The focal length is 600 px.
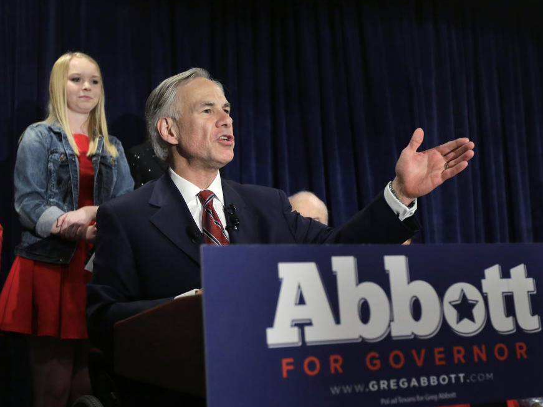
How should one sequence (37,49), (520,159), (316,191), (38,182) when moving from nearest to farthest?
(38,182) → (37,49) → (316,191) → (520,159)

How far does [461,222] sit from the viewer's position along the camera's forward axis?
13.9 ft

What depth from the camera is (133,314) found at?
50.3 inches

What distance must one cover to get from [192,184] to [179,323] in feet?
2.96

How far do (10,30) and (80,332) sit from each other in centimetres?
162

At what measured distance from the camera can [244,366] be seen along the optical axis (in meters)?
0.71

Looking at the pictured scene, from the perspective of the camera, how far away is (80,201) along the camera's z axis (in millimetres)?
2316

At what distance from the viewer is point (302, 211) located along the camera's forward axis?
115 inches

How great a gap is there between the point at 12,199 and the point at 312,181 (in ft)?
5.80

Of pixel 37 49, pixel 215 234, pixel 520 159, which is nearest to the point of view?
pixel 215 234

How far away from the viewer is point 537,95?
4710mm

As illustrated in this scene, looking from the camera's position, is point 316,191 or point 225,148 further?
point 316,191

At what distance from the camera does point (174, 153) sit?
5.96 ft

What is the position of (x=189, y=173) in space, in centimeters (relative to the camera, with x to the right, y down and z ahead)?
(-24, -9, 177)

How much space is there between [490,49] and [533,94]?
52 centimetres

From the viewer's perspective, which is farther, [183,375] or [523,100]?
[523,100]

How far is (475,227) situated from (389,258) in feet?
12.2

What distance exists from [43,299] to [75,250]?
207mm

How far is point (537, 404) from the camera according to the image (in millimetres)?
1872

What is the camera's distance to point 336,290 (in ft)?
2.59

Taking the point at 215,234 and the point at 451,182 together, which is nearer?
the point at 215,234

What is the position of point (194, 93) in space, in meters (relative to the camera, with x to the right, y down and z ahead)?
(-0.23, -0.34, 1.84)

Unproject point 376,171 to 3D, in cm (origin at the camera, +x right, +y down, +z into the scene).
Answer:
(69, -21, 394)
